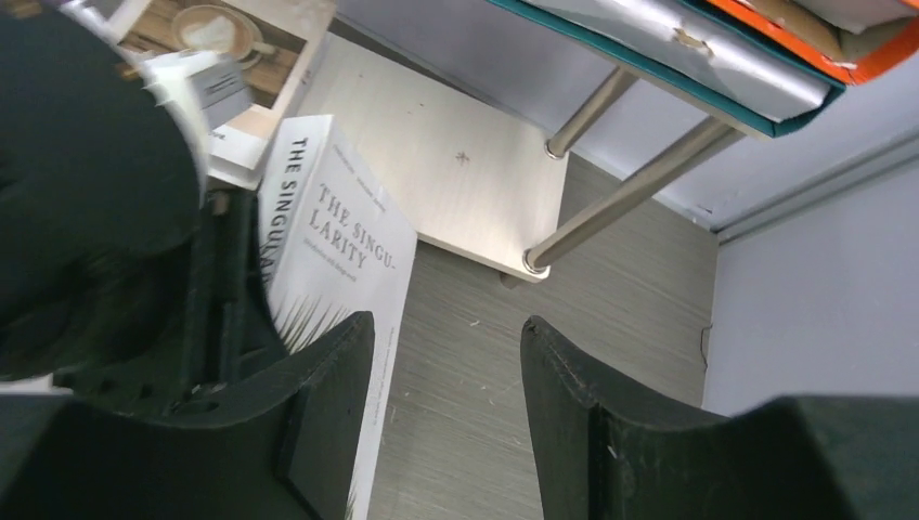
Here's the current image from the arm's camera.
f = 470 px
Input: If a scanner swept across the photo starting from its left edge, which would it reach first, the book at (336, 233) or the silver leg at (592, 107)?
Output: the book
Input: If a sideways scanning beam hits the book at (336, 233) after the silver leg at (592, 107), is it travelling toward the left or right?
Output: left
Input: If the camera's near clipping plane were pushed steadily outward, which of the silver leg at (592, 107) or the book at (336, 233) would get clipped first?
Output: the book
Input: In a depth image where larger numbers mean farther from the camera, which would have the smaller value, the book at (336, 233) or the silver leg at (592, 107)?
Output: the book
